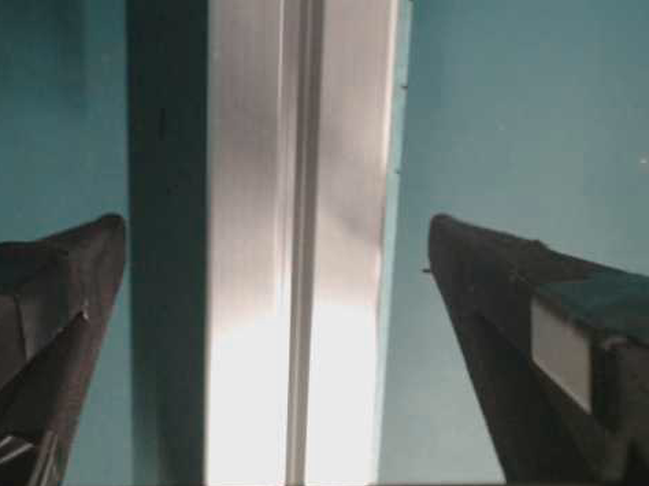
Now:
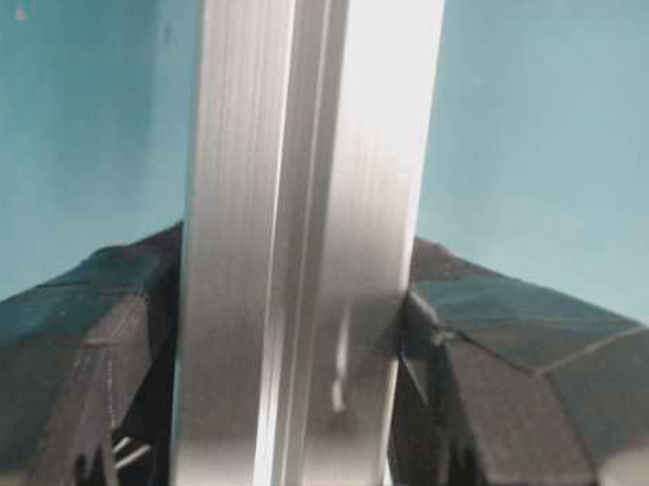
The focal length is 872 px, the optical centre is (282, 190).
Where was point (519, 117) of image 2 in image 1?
out of view
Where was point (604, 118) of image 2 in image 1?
out of view
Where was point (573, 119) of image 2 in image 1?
out of view
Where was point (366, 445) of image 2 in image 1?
out of view
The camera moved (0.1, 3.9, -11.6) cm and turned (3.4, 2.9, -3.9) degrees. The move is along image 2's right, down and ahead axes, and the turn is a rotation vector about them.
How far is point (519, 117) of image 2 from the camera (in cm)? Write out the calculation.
In image 1: out of view, so can't triangulate
Depth by eye ≈ 32.8 cm
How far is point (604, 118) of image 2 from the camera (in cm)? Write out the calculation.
In image 1: out of view, so can't triangulate
Depth by eye ≈ 33.0 cm
